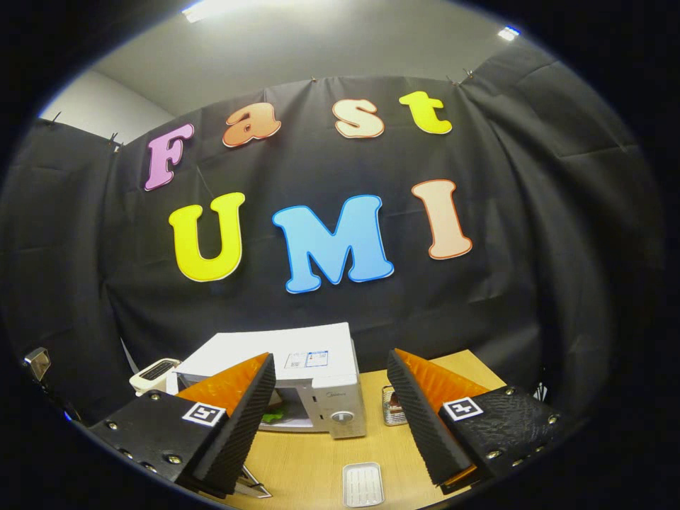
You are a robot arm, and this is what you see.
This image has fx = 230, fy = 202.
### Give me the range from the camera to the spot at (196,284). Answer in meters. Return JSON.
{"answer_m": 0.657}

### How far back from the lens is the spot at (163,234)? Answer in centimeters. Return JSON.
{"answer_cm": 64.2}

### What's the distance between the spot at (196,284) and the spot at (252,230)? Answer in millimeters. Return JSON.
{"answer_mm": 294}

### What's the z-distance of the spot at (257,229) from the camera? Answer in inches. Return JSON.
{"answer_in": 27.1}

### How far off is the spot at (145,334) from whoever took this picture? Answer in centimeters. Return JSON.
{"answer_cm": 59.6}

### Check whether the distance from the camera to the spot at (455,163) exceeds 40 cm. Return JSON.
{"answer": true}

